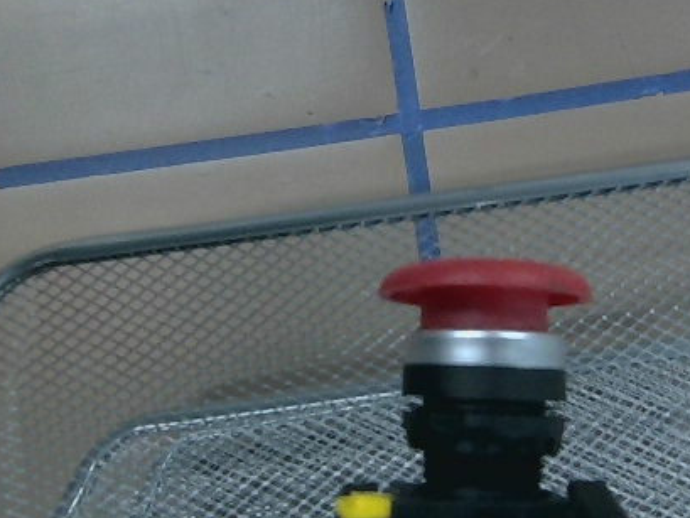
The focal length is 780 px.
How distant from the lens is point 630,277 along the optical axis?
1.132ft

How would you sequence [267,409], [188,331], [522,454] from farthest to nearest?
[188,331] → [267,409] → [522,454]

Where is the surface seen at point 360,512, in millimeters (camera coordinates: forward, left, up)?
(138, -3, -44)

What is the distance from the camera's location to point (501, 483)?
0.450 feet

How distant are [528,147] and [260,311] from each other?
0.145 m

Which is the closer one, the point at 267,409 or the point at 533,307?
the point at 533,307

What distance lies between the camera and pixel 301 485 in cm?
33.6

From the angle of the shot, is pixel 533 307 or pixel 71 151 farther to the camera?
pixel 71 151

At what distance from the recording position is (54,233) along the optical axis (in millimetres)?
375

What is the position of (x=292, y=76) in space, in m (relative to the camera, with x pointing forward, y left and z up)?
(0.369, 0.024, 0.086)

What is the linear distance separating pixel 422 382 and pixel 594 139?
0.803 ft

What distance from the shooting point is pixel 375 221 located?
20.3 centimetres

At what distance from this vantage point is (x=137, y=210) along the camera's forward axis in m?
0.372

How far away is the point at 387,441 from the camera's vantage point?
0.333 m

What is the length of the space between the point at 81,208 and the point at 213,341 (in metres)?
0.088

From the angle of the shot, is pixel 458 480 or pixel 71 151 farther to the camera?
pixel 71 151

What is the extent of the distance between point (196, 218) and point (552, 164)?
167 millimetres

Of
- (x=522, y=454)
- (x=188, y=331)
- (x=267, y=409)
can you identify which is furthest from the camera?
(x=188, y=331)

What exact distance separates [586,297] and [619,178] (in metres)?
0.062

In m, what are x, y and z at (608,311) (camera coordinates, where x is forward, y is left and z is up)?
(0.344, -0.119, -0.024)

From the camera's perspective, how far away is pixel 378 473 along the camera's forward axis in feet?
1.090

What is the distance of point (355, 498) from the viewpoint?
142mm

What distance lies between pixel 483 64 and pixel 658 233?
0.113 meters
